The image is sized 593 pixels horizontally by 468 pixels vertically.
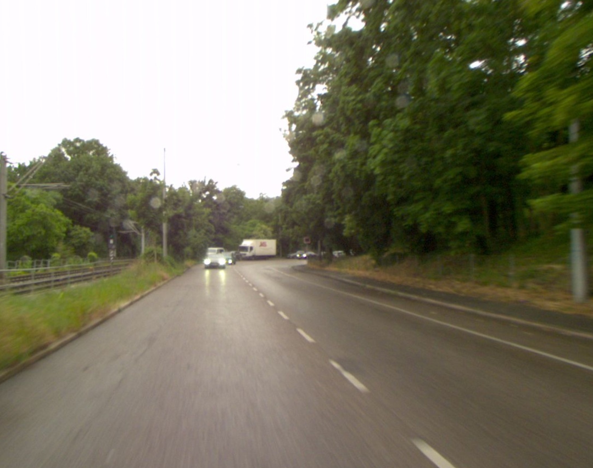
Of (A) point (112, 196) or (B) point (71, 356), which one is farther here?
(A) point (112, 196)

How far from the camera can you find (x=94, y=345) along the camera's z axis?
29.1ft

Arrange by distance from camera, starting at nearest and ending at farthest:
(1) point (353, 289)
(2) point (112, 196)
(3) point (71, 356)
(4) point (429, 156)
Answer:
(3) point (71, 356), (4) point (429, 156), (1) point (353, 289), (2) point (112, 196)

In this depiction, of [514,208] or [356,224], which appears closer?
[514,208]

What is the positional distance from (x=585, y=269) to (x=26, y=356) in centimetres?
1244

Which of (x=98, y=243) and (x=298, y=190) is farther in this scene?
(x=98, y=243)

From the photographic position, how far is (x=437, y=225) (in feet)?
62.6

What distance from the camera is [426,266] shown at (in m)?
25.1

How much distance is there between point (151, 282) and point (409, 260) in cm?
1424

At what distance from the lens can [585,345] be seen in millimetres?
9730

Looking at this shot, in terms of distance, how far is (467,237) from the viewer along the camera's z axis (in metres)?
20.5

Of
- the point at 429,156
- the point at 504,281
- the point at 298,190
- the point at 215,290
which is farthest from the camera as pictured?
the point at 298,190

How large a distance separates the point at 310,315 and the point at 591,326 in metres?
5.94

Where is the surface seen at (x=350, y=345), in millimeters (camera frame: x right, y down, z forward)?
(843, 1977, 9027)

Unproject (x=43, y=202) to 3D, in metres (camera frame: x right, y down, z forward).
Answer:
(-31.10, -3.86, 56.60)

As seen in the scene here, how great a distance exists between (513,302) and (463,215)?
4.86 meters

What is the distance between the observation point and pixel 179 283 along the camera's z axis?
25.0 meters

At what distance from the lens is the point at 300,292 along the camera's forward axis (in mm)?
20304

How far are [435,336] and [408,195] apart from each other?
11.5 metres

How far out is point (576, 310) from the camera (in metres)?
13.2

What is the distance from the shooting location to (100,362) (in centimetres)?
733

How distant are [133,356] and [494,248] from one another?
60.4 ft

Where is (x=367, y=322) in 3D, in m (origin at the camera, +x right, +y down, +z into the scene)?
(1.50, 2.09, 12.02)
